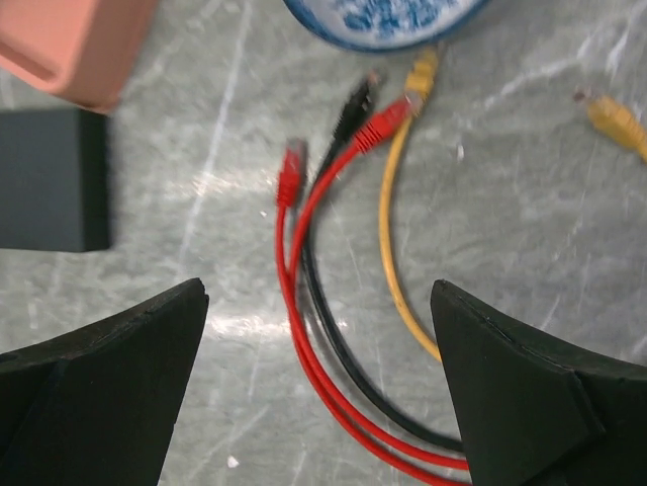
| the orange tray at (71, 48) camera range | 24.7 cm |
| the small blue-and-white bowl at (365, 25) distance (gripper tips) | 14.8 cm |
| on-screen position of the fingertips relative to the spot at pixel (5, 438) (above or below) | Above |
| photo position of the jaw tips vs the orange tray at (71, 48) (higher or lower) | Lower |
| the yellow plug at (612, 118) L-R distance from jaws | Right by 15.0 cm |
